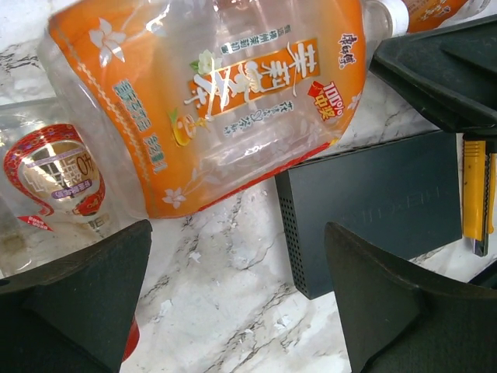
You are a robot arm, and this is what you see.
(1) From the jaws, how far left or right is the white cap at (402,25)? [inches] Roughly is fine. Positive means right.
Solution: 4
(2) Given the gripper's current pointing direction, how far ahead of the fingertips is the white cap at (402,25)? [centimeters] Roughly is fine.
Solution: 12
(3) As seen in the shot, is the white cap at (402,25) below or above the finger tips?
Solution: above
